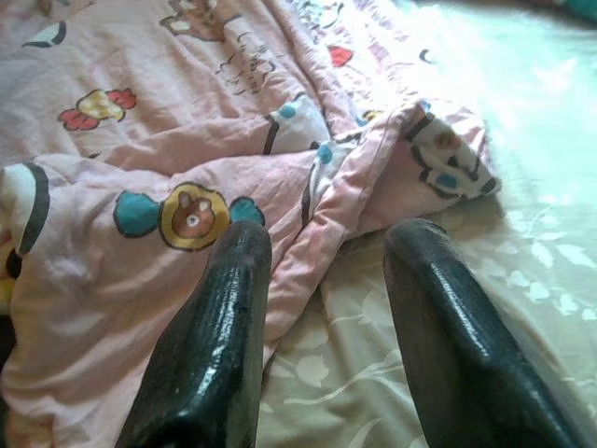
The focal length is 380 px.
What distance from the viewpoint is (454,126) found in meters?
0.524

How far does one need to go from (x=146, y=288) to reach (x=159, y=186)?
9.7cm

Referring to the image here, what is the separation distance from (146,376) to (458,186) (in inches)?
17.81

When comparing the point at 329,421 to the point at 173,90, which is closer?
the point at 329,421

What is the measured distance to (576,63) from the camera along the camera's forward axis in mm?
739

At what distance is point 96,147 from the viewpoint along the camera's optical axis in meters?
0.480

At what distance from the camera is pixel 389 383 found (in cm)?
32.7

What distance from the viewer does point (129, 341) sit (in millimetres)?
313

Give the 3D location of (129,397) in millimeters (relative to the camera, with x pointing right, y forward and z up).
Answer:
(-133, 295, -135)

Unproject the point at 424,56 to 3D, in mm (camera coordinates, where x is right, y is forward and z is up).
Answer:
(214, 637, 286)

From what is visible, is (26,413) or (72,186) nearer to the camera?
(26,413)

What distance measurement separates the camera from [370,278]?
393 mm

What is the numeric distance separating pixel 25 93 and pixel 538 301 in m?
0.682

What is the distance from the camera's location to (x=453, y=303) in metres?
0.065

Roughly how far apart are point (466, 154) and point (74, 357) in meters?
0.435

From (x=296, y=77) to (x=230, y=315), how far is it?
0.566 metres

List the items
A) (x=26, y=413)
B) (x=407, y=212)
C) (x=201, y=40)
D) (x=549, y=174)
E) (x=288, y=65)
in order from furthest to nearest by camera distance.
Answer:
(x=201, y=40), (x=288, y=65), (x=549, y=174), (x=407, y=212), (x=26, y=413)

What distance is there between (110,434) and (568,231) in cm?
52.8

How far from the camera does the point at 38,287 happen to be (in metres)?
0.277

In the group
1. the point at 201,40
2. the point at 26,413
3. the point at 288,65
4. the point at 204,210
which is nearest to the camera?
the point at 26,413

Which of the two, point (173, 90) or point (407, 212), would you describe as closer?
point (407, 212)

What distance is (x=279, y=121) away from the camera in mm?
451

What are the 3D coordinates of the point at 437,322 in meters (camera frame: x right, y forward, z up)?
(0.024, 0.066, -0.017)
